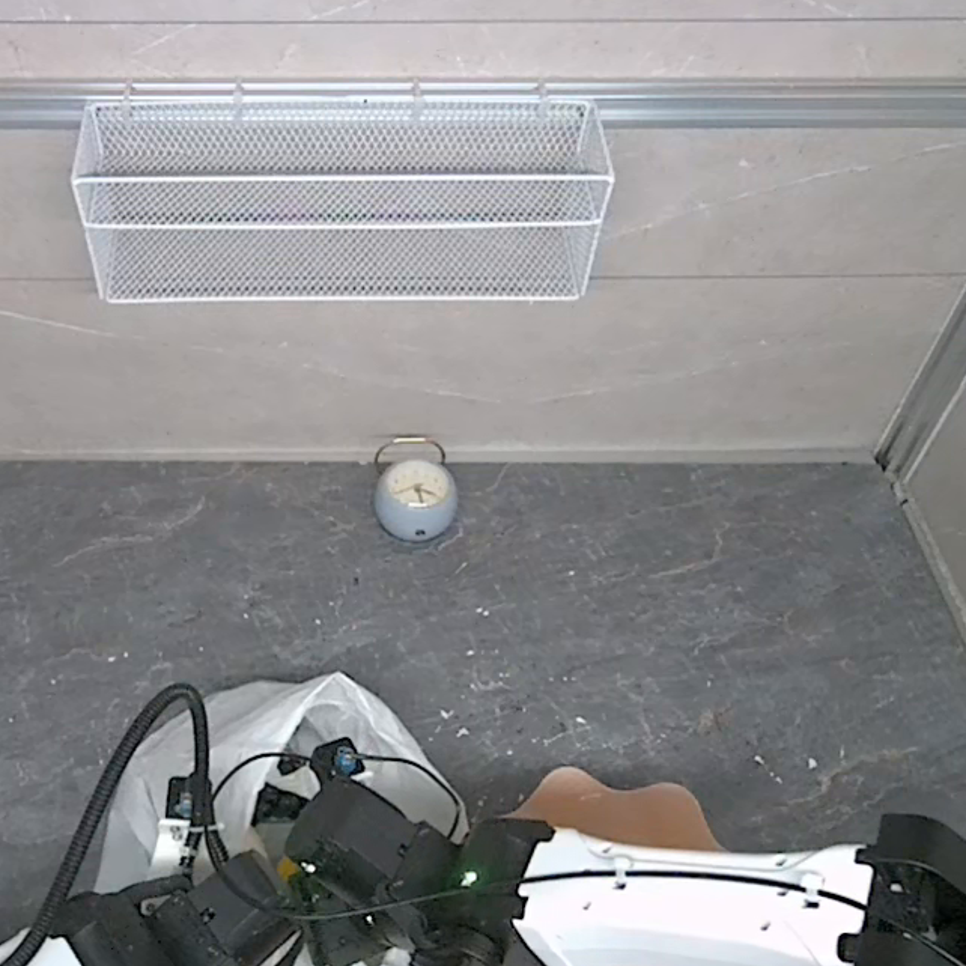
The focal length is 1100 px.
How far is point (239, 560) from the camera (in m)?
1.143
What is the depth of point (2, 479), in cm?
121.9
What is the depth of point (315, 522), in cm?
117.3
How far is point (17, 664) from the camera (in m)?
1.064
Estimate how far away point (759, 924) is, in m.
0.500
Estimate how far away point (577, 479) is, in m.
1.219
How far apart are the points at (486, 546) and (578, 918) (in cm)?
62.4
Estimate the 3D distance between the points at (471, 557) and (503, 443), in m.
0.181
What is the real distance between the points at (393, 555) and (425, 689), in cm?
16.7
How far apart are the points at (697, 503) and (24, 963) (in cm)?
89.1
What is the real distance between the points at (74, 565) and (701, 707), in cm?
64.0
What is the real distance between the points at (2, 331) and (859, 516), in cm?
93.7
